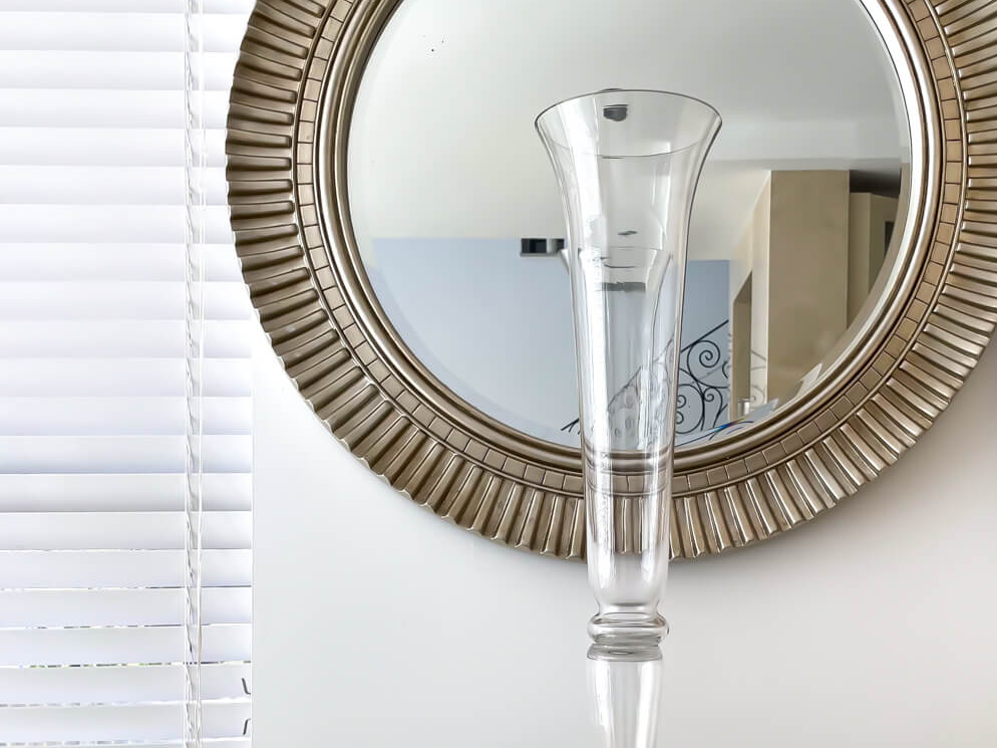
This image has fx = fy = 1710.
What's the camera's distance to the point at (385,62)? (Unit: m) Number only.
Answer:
1.58
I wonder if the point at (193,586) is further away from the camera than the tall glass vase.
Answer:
yes
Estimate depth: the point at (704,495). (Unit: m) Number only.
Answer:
1.58
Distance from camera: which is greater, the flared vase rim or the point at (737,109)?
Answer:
point at (737,109)
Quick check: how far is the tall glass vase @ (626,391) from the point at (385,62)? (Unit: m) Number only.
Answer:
0.52
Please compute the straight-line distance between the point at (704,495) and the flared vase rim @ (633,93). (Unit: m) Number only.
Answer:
0.47
